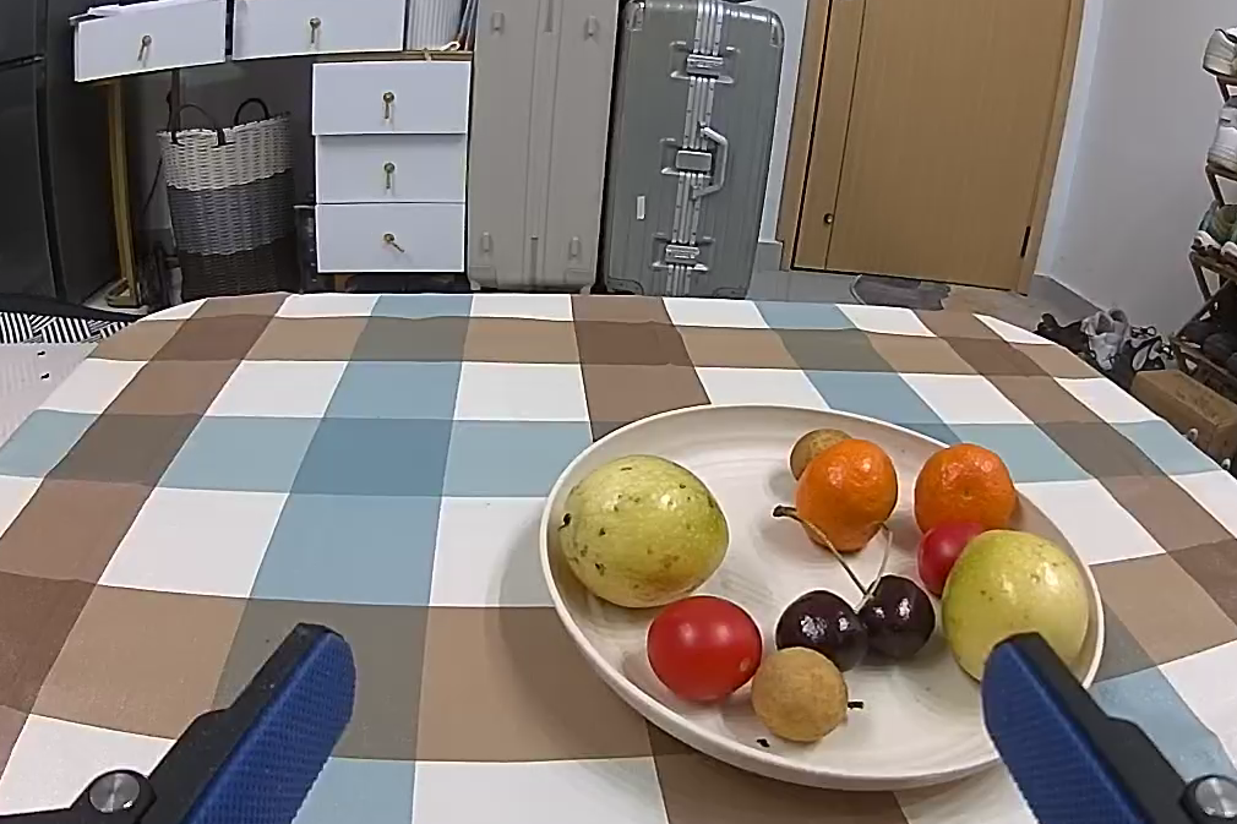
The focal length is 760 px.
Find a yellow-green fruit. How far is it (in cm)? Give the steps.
Location: (641, 533)
Edge pixels: (586, 586), (696, 477)
Apparent size = √((696 − 586)² + (586 − 477)²) = 155 px
True size ≈ 4.8 cm
Distance from the camera = focal length × true size / apparent size = 760 × 4.8 / 155 = 23.5 cm
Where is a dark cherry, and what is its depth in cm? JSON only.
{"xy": [818, 621], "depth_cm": 21.9}
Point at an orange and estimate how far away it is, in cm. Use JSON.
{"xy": [962, 483], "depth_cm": 27.7}
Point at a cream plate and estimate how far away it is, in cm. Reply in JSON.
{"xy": [914, 731], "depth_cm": 20.9}
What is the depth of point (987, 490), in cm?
27.3
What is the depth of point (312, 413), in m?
0.342
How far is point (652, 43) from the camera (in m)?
1.349
